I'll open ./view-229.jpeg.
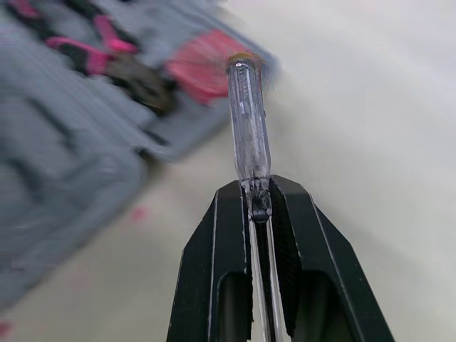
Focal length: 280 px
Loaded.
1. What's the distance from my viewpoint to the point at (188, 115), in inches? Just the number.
7.4
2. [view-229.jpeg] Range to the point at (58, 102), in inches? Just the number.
7.0
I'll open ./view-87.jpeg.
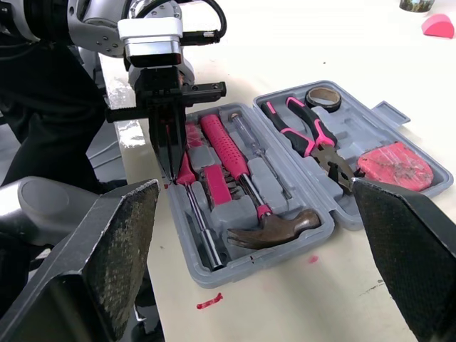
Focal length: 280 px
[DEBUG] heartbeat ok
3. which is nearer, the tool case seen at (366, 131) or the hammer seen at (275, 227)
hammer
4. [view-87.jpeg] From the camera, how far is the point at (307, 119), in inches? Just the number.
12.6
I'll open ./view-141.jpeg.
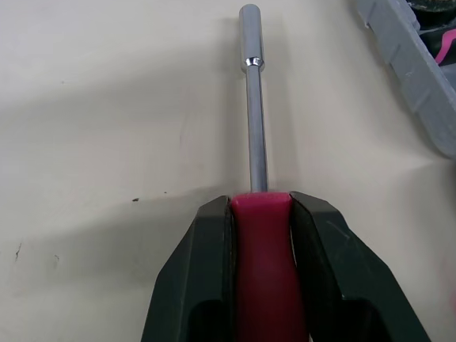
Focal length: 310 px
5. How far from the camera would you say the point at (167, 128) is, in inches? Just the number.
4.6
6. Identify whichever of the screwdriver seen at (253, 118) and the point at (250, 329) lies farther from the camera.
screwdriver seen at (253, 118)
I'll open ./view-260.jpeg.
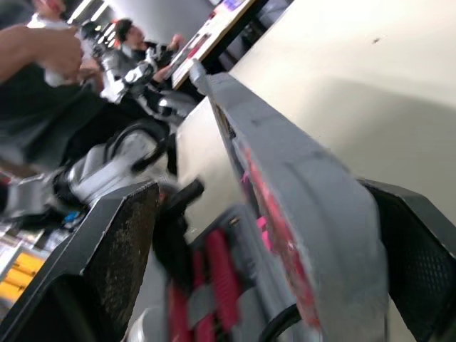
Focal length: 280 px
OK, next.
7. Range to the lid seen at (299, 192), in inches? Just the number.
2.5
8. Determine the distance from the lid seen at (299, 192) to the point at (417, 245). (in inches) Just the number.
1.1
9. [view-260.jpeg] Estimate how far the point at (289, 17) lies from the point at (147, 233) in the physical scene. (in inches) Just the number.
23.5
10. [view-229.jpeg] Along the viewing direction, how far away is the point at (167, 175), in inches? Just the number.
7.0
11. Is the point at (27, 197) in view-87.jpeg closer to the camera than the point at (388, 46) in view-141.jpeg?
no
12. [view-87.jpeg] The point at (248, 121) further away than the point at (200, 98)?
yes
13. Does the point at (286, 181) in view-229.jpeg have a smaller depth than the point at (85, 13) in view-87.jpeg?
yes
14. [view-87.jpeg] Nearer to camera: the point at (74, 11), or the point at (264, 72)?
point at (74, 11)
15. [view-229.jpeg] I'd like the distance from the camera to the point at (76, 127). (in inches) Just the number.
6.8
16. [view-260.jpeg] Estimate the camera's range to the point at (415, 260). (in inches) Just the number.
2.4
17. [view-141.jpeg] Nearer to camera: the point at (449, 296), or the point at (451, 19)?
point at (449, 296)
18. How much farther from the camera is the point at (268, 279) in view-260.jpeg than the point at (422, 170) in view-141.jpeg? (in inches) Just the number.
3.3
